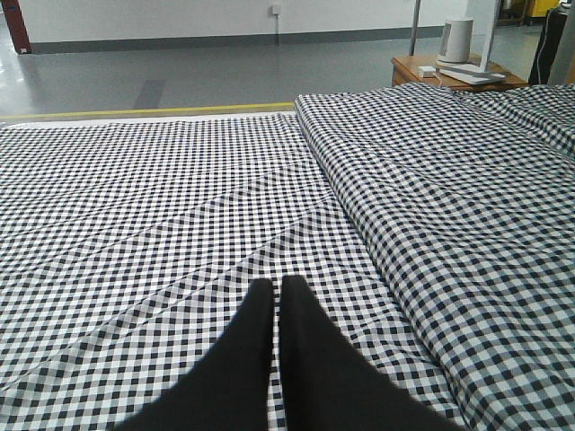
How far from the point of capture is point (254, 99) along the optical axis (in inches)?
126.19

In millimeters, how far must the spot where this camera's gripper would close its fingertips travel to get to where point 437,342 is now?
530

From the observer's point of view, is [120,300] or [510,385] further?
[120,300]

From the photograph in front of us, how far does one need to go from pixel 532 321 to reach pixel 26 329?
0.716 m

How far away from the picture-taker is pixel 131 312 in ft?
2.277

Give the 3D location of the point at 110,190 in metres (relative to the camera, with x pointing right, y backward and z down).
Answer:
(-0.399, -1.053, -0.014)

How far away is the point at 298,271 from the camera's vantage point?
788 millimetres

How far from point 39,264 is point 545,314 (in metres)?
0.820

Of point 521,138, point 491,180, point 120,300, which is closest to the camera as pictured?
point 120,300

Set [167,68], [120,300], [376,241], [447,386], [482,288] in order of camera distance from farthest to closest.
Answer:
[167,68], [376,241], [120,300], [482,288], [447,386]

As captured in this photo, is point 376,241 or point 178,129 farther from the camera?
point 178,129

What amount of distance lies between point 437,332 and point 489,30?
1471 mm

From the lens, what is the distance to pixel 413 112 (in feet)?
3.945

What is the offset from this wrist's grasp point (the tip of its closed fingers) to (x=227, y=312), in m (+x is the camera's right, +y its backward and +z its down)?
(-0.081, -0.583, 0.155)

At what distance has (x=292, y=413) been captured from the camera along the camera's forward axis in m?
0.088

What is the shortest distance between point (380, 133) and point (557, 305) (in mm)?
634

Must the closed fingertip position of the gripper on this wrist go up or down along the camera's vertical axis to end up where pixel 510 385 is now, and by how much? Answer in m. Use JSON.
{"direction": "down", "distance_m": 0.181}

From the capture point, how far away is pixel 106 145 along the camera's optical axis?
4.215 feet

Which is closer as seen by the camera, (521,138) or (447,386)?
(447,386)

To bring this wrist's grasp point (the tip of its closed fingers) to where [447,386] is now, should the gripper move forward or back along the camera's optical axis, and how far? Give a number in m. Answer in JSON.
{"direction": "forward", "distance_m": 0.445}

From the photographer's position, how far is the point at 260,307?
0.097m

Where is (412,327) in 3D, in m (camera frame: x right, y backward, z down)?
(0.194, -0.644, 0.190)

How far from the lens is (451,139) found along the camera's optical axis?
3.431 feet

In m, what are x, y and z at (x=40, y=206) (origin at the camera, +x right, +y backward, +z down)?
(-0.536, -1.002, 0.024)

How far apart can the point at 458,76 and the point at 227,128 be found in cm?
95.8

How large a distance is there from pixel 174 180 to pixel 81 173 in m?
0.254

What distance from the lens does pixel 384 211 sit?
2.652 ft
